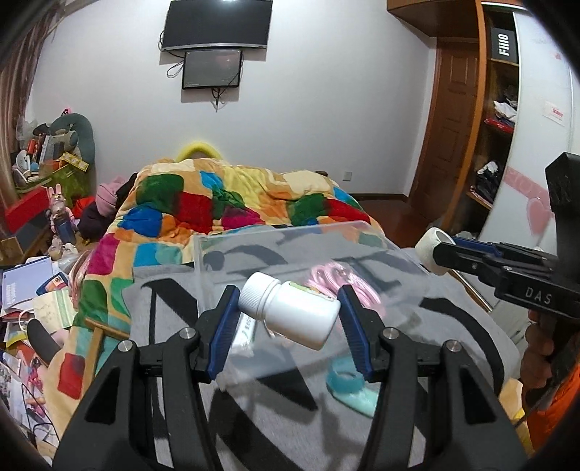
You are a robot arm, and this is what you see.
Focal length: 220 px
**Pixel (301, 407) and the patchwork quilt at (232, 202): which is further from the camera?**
The patchwork quilt at (232, 202).

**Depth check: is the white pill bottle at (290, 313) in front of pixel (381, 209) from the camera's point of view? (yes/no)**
Yes.

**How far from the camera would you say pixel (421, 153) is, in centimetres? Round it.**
204 cm.

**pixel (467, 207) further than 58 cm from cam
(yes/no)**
Yes.

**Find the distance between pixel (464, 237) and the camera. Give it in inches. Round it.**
50 in.

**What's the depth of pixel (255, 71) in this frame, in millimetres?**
1278 mm.

